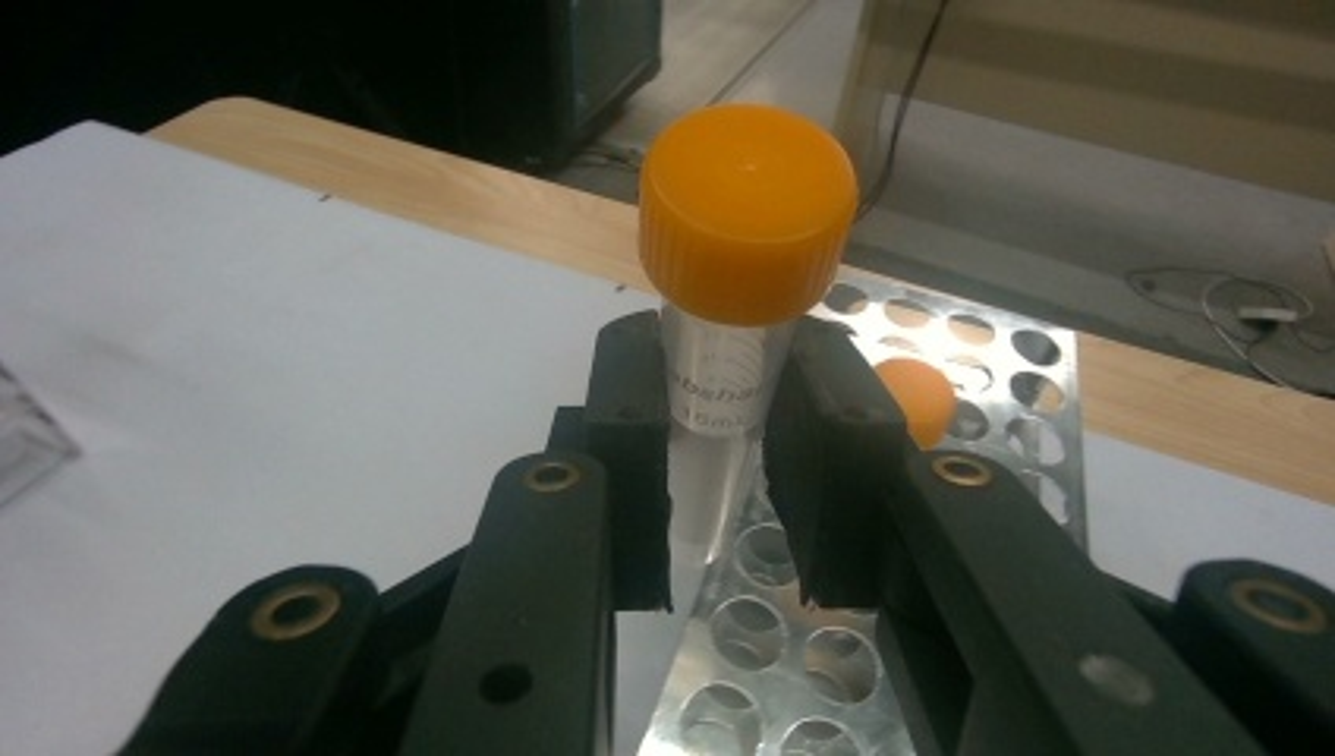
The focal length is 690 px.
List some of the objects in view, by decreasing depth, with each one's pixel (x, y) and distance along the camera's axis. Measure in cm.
white cable: [1292, 310]; 149.7 cm
clear plastic container: [747, 212]; 6.8 cm

